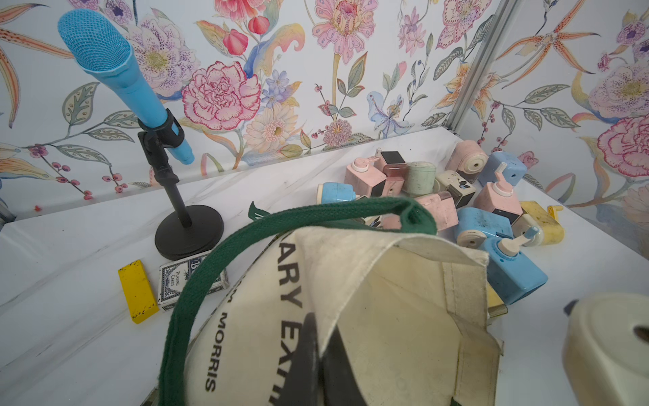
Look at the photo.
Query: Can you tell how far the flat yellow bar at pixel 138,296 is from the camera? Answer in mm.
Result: 325 mm
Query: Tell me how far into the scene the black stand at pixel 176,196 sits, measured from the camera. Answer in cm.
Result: 34.9 cm
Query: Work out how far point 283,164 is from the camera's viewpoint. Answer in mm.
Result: 575 mm
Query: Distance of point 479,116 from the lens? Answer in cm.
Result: 74.8 cm
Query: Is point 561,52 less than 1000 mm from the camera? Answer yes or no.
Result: yes
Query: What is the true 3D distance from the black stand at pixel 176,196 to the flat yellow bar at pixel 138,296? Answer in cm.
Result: 14.2 cm
